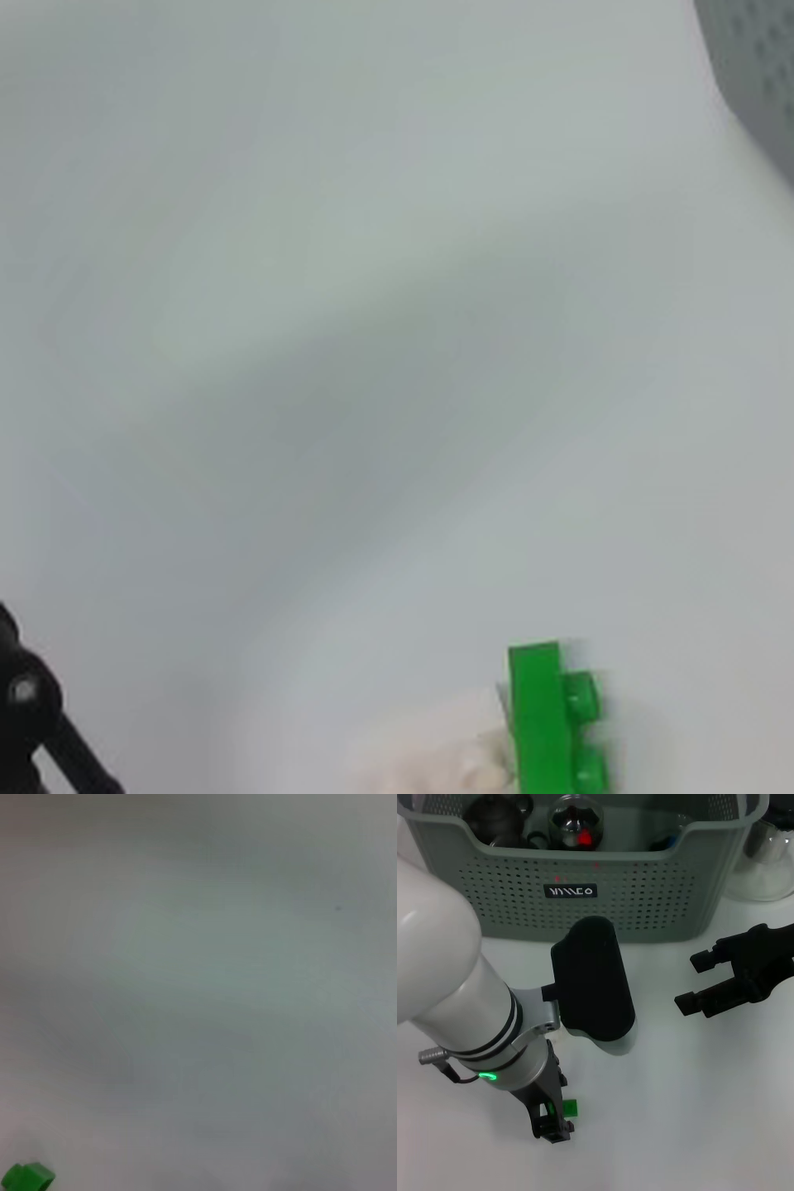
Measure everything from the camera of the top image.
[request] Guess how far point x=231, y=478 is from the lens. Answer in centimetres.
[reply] Depth: 42.0 cm.
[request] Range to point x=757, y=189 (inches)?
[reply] Approximately 16.7 in.
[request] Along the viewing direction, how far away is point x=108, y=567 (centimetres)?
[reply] Its depth is about 41.5 cm.
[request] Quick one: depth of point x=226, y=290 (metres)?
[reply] Roughly 0.461 m from the viewpoint.
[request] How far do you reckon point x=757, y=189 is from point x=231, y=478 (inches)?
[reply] Approximately 5.2 in.
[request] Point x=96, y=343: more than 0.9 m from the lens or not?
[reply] no
